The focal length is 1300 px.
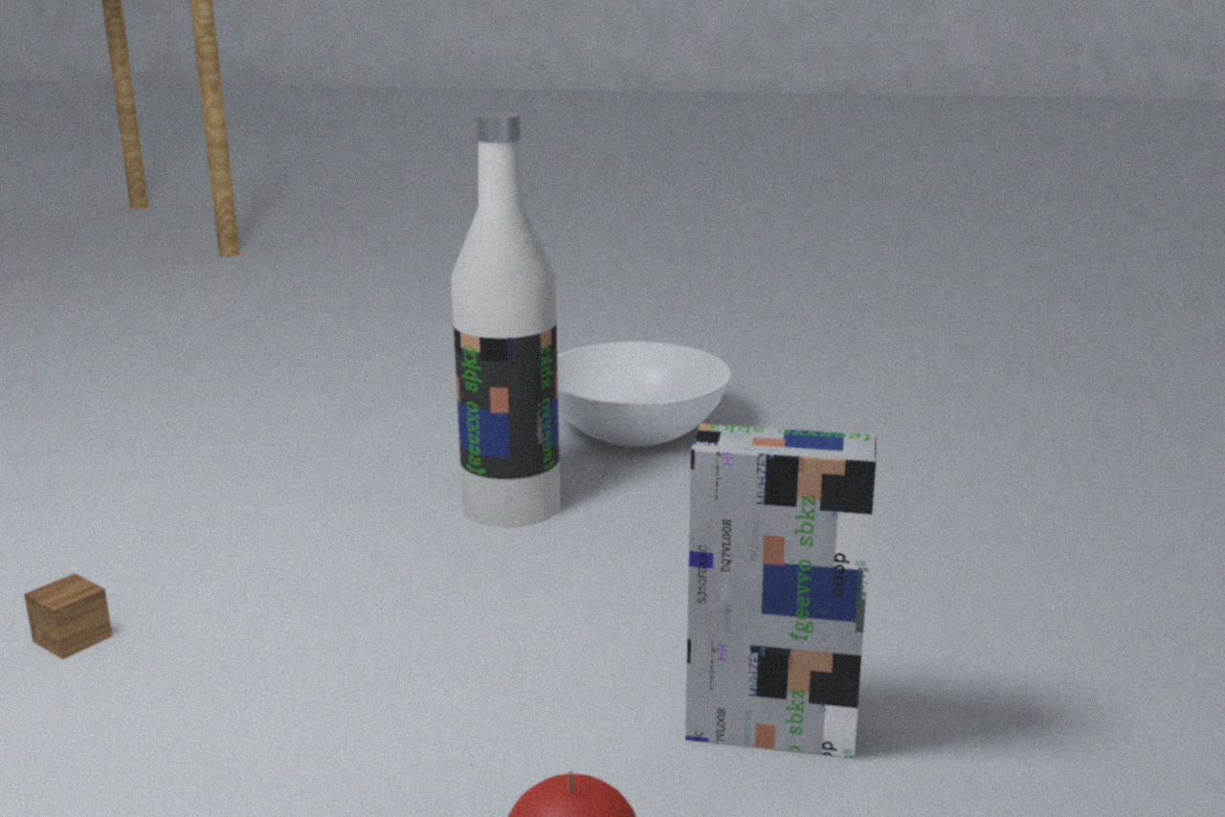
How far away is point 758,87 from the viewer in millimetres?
3282

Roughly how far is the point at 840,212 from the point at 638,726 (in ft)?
4.523

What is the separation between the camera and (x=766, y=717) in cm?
71.3

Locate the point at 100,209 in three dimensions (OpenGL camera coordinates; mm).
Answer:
(-801, 312, -2037)

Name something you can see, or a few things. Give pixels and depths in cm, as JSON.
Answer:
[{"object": "bottle", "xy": [505, 346], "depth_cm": 92.9}, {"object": "cube", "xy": [68, 615], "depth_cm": 80.7}]

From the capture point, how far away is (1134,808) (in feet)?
2.206

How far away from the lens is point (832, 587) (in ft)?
2.224

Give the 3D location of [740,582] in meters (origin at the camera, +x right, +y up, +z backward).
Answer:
(0.067, -0.092, -0.687)

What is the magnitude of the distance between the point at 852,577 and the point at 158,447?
693mm

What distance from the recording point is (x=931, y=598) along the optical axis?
2.881 ft

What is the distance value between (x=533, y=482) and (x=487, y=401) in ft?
0.242

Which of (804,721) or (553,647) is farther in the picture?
(553,647)

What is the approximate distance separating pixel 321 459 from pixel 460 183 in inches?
46.96

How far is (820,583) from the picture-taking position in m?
0.678

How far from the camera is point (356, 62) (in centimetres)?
341.3

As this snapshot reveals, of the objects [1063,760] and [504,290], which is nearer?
[1063,760]

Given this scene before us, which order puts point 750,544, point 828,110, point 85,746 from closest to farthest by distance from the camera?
1. point 750,544
2. point 85,746
3. point 828,110

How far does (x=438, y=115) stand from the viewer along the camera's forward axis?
2.952m
